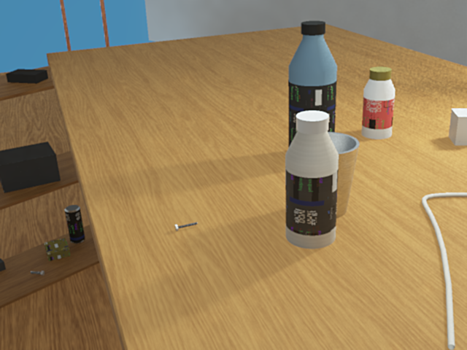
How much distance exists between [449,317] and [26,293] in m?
1.590

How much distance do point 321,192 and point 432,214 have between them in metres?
0.149

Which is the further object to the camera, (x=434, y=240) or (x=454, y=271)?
(x=434, y=240)

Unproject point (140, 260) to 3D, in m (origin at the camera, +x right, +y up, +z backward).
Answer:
(-0.091, -0.084, -0.561)

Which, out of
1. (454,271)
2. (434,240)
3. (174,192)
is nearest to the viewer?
(454,271)

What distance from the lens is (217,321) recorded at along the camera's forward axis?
1.547ft

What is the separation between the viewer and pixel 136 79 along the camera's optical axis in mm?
1210

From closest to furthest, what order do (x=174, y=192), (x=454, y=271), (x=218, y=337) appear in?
1. (x=218, y=337)
2. (x=454, y=271)
3. (x=174, y=192)

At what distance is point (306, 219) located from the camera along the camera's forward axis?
0.555 meters

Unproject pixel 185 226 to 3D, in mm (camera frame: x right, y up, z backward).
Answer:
(-51, -55, -613)

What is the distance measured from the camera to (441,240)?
563 mm

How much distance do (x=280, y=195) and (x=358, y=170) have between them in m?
0.121

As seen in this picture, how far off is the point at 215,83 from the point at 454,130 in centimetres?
50.8

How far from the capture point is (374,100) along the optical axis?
0.814 m

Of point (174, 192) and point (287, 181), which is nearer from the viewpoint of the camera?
point (287, 181)

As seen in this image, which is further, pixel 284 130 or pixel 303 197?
pixel 284 130

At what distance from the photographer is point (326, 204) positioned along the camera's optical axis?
21.69 inches

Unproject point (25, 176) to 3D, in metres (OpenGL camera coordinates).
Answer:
(-0.635, -0.006, -1.753)

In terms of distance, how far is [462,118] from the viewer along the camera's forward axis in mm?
784

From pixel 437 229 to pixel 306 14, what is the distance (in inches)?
147.70

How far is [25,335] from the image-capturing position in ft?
5.327

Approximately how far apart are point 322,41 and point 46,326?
1.296 meters

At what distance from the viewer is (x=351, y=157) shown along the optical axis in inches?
23.25
